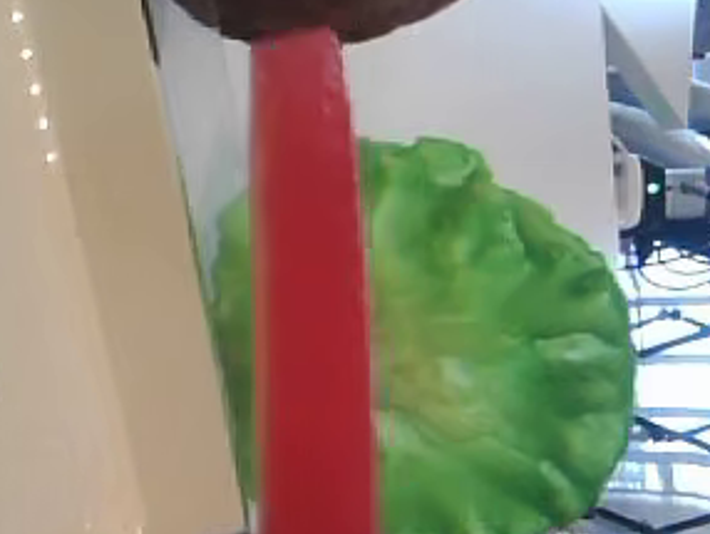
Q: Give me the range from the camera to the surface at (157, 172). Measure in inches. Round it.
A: The camera is 10in from the surface at (157, 172).
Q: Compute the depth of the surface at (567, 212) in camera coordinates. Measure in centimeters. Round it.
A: I'd say 61cm.
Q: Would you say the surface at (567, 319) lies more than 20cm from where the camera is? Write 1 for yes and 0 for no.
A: 1
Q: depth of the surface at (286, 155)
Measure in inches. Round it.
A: 4in from the camera.
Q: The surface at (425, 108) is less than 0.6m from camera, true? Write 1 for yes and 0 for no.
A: 1
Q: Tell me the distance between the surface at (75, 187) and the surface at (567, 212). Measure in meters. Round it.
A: That's roughly 0.39m.
